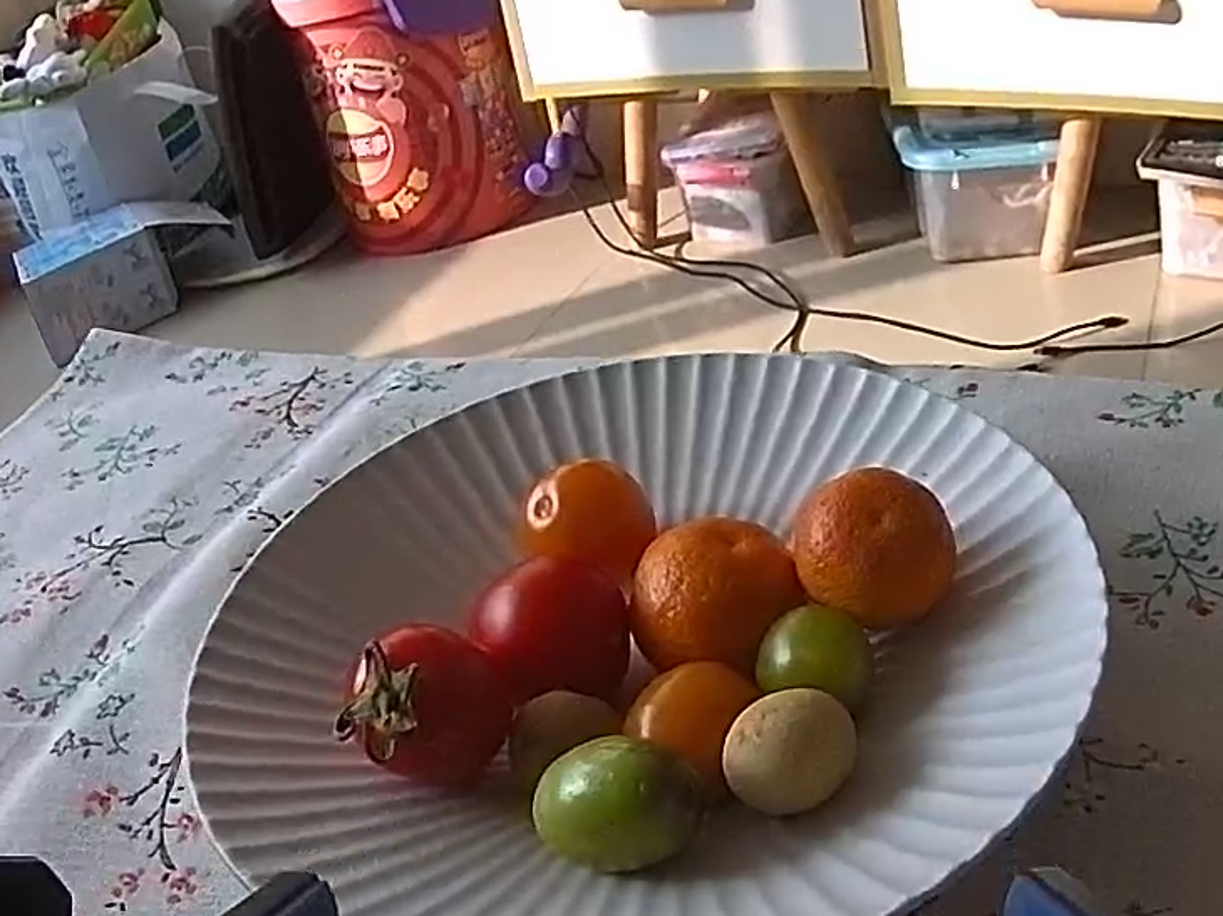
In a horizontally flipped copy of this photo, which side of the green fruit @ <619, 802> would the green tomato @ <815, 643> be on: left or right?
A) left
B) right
A)
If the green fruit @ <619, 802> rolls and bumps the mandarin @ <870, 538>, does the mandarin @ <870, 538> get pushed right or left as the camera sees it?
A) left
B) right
B)
